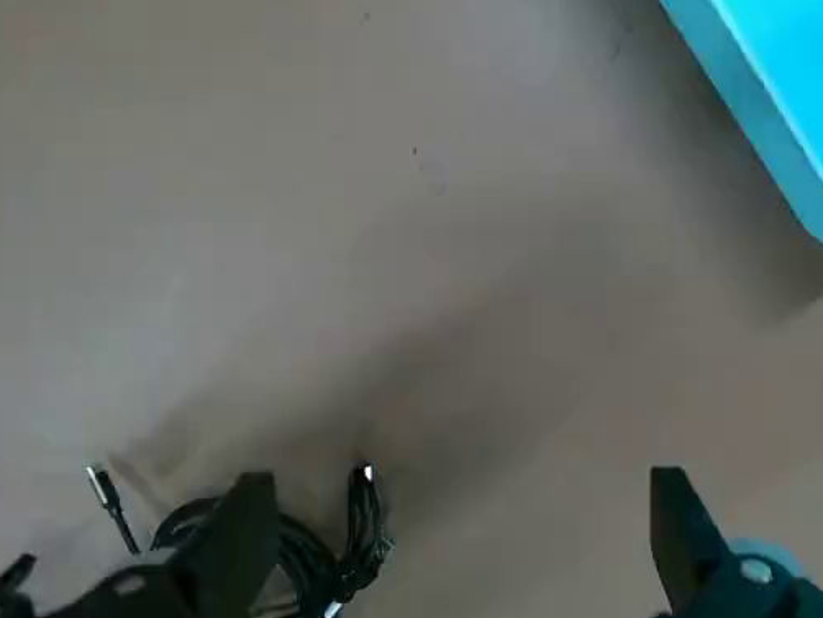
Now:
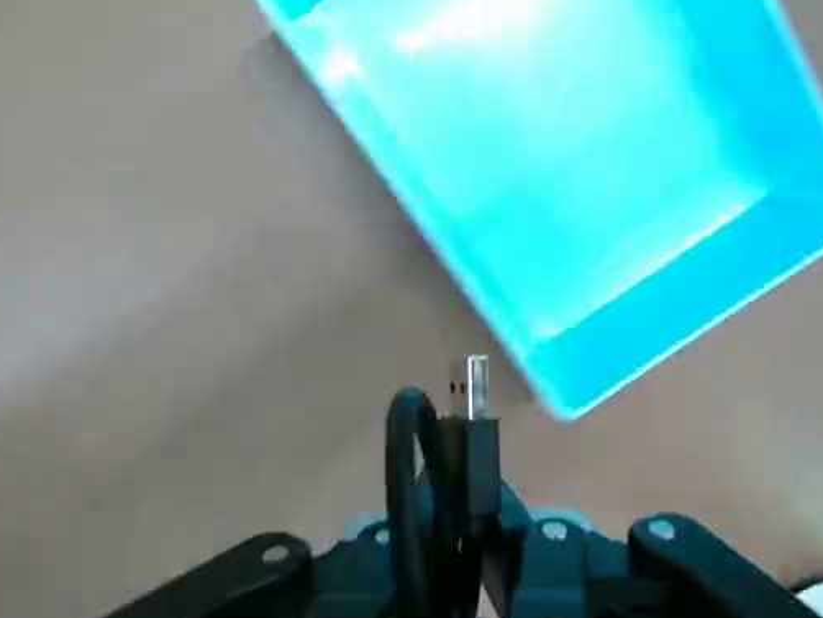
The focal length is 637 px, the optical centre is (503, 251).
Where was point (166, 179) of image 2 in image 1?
[367, 30]
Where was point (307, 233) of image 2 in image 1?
[530, 93]
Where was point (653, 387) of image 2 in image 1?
out of view
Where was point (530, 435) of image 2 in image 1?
[801, 359]
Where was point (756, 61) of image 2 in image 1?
out of view
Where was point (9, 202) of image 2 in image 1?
[196, 66]
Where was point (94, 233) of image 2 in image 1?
[285, 101]
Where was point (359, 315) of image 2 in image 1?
[591, 199]
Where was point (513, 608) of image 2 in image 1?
on the gripper
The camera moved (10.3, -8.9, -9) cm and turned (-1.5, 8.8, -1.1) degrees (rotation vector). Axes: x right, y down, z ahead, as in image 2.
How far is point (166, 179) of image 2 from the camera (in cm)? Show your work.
Match in image 1: (367, 30)
Lens distortion: small
Corrected for the turn = (367, 30) rotated by (1.5, -8.8, 1.1) degrees = (263, -3)
Disparity in y = -3 − 179 = -182 px
Pixels from centre = -3 − 251 = -254 px
Depth = (focal length × move down − pixels from centre × move ahead) / disparity = (637 × (-8.9) − (-254) × (-9)) / (-182) = (-5669.3 − 2286) / (-182) = -7955.3 / (-182) = 43.7 cm
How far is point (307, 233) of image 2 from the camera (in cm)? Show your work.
Match in image 1: (530, 93)
Lens distortion: small
Corrected for the turn = (530, 93) rotated by (1.5, -8.8, 1.1) degrees = (435, 74)
Disparity in y = 74 − 233 = -159 px
Pixels from centre = 74 − 251 = -177 px
Depth = (focal length × move down − pixels from centre × move ahead) / disparity = (637 × (-8.9) − (-177) × (-9)) / (-159) = (-5669.3 − 1593) / (-159) = -7262.3 / (-159) = 45.7 cm
